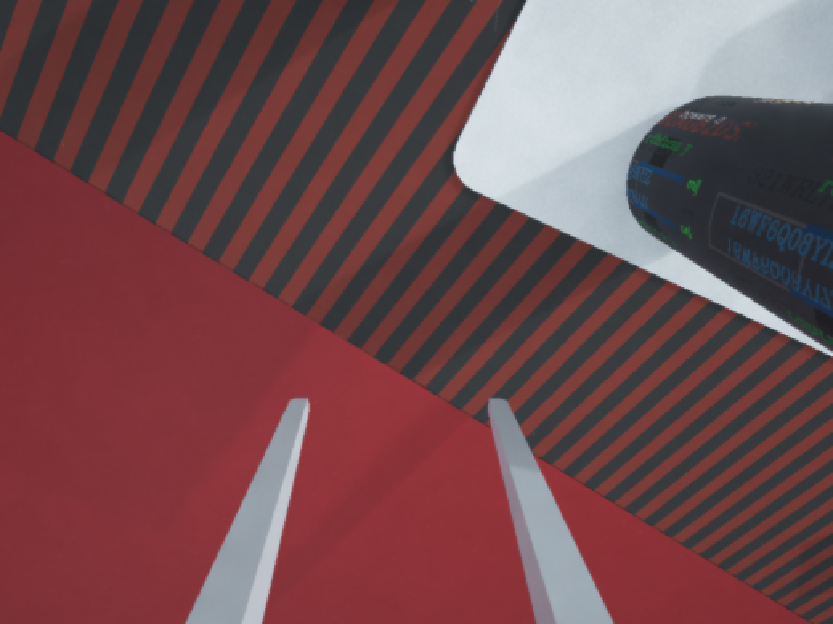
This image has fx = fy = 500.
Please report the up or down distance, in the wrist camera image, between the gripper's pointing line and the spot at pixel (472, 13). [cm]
11.3 cm up
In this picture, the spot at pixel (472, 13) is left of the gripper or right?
right
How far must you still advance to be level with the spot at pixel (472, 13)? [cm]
6.5 cm
